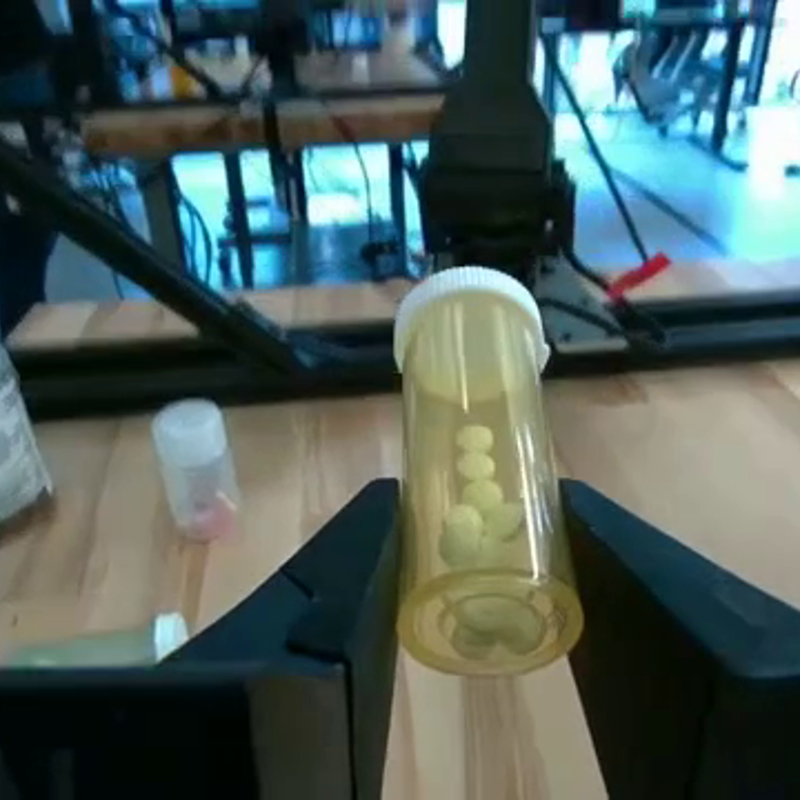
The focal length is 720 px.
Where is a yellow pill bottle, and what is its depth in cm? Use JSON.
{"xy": [490, 607], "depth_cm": 8.4}
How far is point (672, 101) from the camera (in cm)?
412.8
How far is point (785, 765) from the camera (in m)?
0.051
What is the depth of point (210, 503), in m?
0.344
